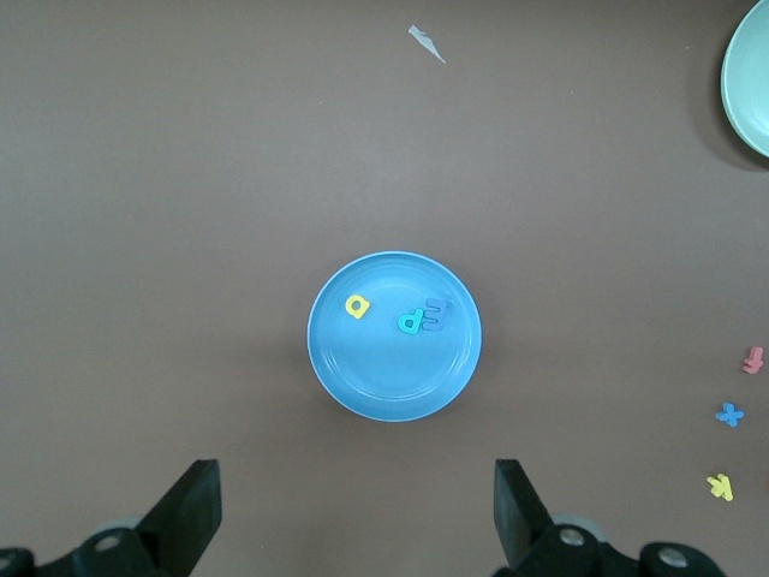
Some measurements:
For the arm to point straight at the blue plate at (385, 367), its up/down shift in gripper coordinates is 6 centimeters down.
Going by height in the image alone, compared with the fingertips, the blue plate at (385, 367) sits higher.
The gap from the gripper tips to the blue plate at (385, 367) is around 39 centimeters.
